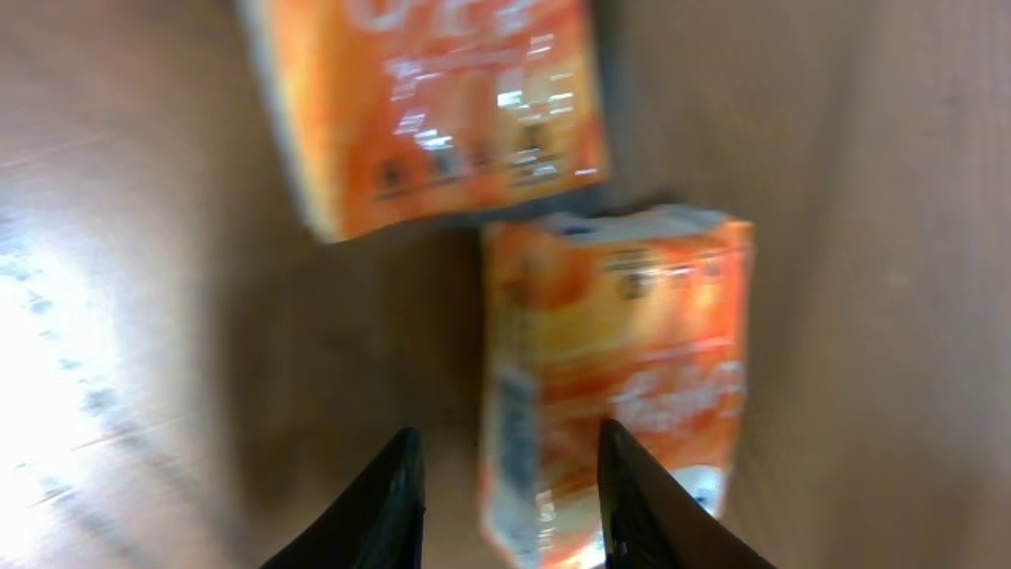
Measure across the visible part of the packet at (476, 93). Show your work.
Real size ≈ 5.3 cm
Endpoints: (276, 122), (595, 76)
Apparent size = sqrt((595 - 276)^2 + (122 - 76)^2) = 322 px
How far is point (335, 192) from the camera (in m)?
0.071
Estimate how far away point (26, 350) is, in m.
0.081
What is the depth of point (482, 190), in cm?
8.2
